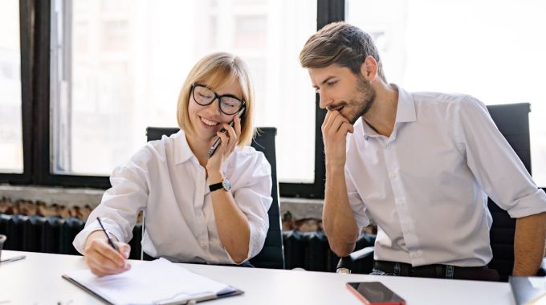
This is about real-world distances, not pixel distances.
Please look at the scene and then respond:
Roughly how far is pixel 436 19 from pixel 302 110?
72 centimetres

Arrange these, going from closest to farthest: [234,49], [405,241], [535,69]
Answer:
[405,241]
[535,69]
[234,49]

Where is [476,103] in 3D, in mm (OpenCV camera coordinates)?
(631, -151, 1626)

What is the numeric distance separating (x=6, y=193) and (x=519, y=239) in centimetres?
245

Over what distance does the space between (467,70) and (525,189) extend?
87 cm

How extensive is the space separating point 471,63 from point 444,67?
0.37 ft

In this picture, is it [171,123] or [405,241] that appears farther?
[171,123]

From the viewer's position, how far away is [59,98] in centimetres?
286

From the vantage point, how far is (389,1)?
237 cm

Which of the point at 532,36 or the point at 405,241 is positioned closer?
the point at 405,241

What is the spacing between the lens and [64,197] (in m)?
2.67

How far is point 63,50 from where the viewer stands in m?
2.87

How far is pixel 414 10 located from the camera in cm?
234

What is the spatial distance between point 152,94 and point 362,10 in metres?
1.12

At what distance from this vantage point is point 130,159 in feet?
5.74

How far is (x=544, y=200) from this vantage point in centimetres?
151

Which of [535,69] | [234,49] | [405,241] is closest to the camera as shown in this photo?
[405,241]

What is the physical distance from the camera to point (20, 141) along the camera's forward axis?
2.88 metres

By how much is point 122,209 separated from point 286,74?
1203 mm

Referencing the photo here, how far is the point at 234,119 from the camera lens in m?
1.82

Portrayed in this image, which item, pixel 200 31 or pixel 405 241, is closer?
pixel 405 241

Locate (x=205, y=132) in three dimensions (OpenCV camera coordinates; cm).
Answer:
(-23, -7, 181)

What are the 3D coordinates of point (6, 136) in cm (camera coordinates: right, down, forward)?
(-149, -9, 292)
